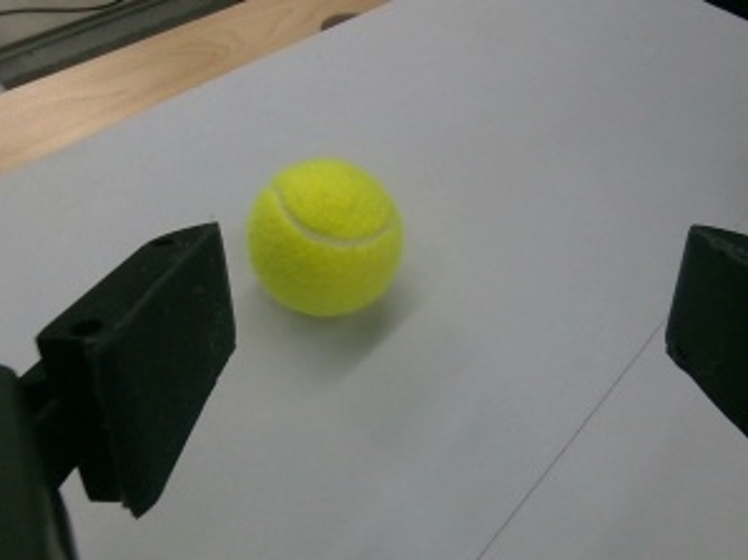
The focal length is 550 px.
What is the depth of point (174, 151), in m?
0.303
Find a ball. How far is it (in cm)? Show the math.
Position in the image: (327, 234)
Opposite edges: (268, 183), (380, 295)
Size in the image = sqrt((380 - 268)**2 + (295 - 183)**2) = 158 px
Actual size ~ 6.3 cm
Distance = focal length * actual size / size in the image = 550 * 6.3 / 158 = 21.9 cm
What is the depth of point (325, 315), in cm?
23.0
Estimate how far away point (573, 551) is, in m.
0.202
